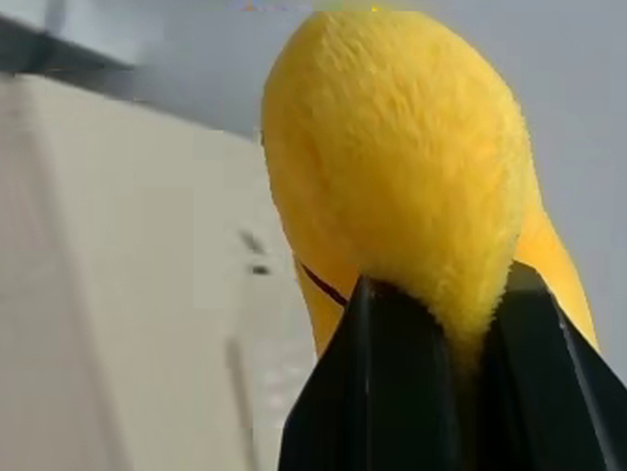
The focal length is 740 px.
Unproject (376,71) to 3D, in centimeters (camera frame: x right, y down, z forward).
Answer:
(0.7, -1.8, 7.8)

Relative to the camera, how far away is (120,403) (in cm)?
34.8

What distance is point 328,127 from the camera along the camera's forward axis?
0.08 meters

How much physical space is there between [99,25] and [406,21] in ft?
2.16

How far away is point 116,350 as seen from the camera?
35.9 centimetres

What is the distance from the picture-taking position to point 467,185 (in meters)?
0.07

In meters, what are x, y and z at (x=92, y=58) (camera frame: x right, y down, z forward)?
(-0.198, -0.160, 0.673)

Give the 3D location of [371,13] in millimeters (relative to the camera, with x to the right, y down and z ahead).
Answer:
(7, -26, 85)

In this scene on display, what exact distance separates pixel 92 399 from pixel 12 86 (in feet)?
0.49

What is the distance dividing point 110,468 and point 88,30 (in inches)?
17.87

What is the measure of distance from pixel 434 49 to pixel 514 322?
0.103 feet

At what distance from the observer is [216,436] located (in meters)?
0.43

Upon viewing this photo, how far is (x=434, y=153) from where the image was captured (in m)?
0.07

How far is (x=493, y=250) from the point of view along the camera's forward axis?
2.92 inches

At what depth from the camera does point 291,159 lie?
0.08 metres

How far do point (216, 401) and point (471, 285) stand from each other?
38.9 cm

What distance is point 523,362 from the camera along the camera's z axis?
0.07m

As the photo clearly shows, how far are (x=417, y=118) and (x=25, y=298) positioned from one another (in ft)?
0.88
